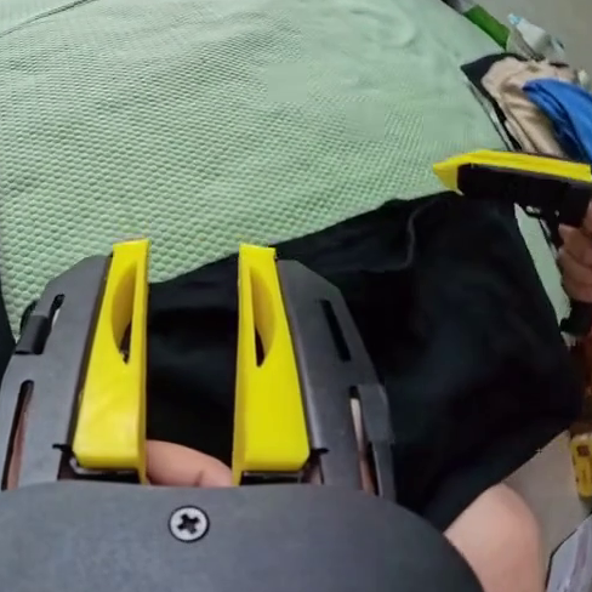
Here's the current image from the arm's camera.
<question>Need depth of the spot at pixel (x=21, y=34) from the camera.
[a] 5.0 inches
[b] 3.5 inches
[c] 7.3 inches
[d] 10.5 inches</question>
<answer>d</answer>
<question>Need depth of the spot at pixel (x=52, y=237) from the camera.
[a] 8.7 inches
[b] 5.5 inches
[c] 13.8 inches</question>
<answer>a</answer>
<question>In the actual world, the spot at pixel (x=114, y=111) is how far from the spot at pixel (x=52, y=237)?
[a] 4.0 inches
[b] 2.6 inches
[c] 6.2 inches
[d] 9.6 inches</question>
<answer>c</answer>
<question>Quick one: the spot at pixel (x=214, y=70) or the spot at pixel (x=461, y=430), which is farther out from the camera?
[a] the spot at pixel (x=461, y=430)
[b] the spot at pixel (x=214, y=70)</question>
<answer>b</answer>
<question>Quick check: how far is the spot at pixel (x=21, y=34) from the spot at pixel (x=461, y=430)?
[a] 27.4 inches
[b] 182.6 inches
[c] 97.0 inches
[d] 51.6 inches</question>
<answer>a</answer>
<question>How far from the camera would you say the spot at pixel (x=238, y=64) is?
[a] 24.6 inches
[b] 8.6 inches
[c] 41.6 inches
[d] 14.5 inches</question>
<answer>d</answer>
